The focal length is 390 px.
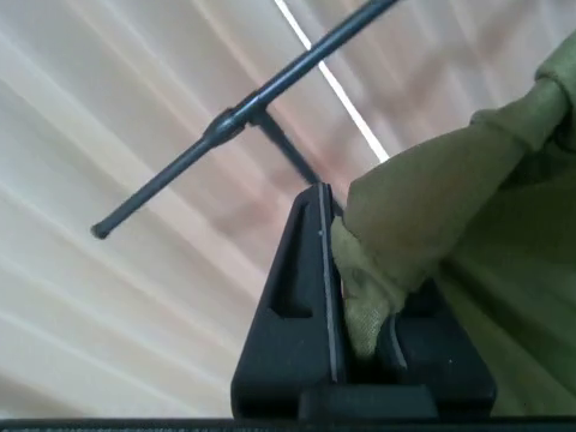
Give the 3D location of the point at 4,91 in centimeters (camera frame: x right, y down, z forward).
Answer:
(-50.4, -22.1, 73.0)

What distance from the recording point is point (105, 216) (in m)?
0.866

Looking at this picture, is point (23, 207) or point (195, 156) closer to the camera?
point (195, 156)

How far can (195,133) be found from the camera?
2.562 ft

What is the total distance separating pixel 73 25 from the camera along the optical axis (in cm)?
66.2

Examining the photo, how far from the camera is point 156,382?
124.0cm

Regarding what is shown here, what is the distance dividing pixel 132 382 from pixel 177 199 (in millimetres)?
711

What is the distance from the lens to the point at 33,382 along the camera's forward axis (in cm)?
122.4

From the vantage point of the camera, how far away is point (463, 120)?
0.802 m

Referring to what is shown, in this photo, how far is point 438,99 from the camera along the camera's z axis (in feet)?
2.538

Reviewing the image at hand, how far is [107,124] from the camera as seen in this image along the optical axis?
748mm

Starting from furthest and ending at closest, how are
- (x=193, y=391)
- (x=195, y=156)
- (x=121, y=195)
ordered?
(x=193, y=391), (x=121, y=195), (x=195, y=156)

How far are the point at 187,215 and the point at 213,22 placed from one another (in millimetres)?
393

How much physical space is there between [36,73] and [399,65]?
64.2 cm

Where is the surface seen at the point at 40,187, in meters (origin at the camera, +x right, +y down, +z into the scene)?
(-0.507, -0.058, 0.836)

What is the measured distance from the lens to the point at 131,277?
3.171 feet

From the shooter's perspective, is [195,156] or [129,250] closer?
[195,156]

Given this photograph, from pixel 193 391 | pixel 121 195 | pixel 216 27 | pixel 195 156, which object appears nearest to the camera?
pixel 195 156

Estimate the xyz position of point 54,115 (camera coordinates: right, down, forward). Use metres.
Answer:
(-0.429, -0.185, 0.750)

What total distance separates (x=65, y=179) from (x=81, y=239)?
147 mm

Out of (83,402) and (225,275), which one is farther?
(83,402)

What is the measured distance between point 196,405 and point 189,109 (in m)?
1.038

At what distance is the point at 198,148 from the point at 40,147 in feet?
1.547
